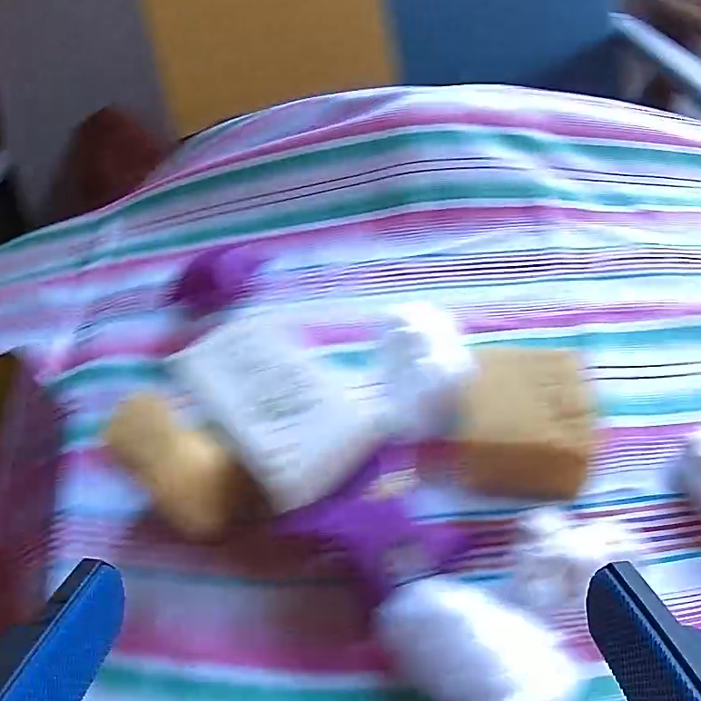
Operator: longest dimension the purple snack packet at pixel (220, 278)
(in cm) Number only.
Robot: 6.3
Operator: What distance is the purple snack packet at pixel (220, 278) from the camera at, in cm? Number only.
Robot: 31.9
